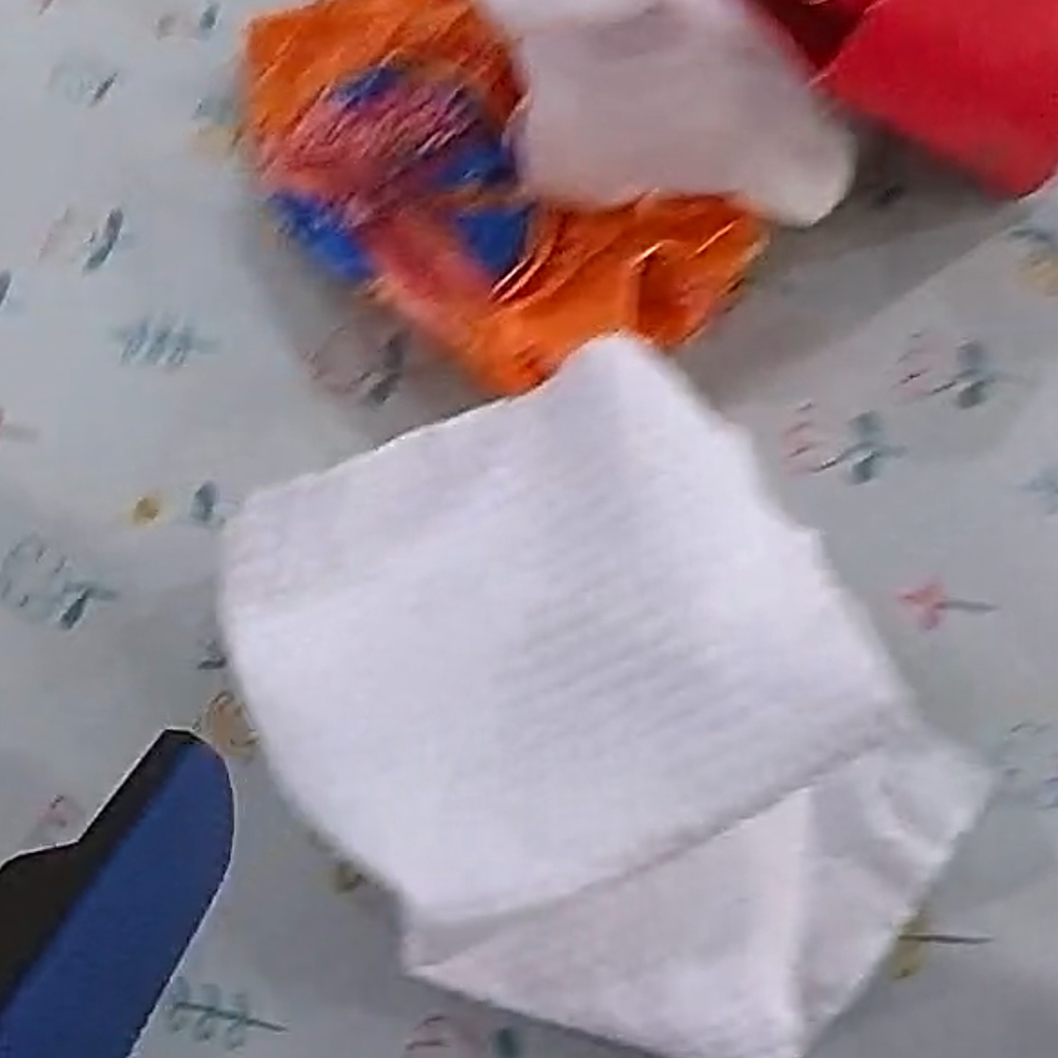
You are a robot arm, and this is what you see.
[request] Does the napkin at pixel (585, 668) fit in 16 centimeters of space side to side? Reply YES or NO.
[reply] YES
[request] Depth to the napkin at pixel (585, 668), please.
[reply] ~15.4 centimeters
